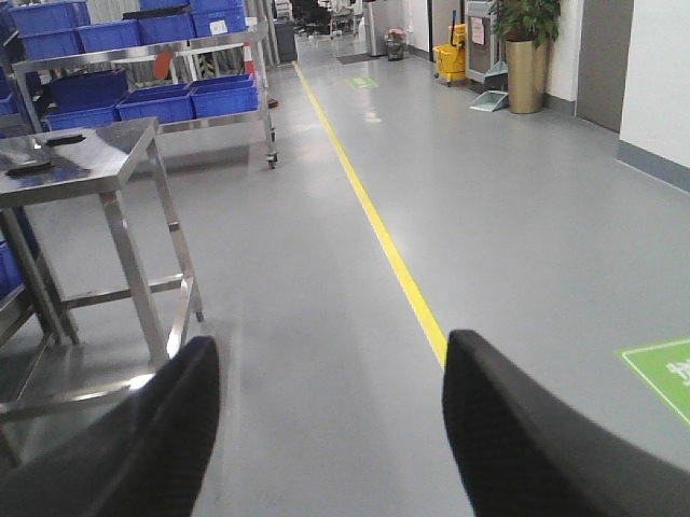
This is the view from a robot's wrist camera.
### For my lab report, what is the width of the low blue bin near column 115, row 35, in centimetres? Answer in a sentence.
The physical width of the low blue bin near column 115, row 35 comes out to 17.3 centimetres.

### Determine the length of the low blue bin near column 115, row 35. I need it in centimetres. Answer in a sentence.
The true length of the low blue bin near column 115, row 35, not its pixel size, is 33.8 centimetres.

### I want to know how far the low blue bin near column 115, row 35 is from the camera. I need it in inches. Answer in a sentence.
Along the camera's viewing axis, the low blue bin near column 115, row 35 is 132.4 inches out.

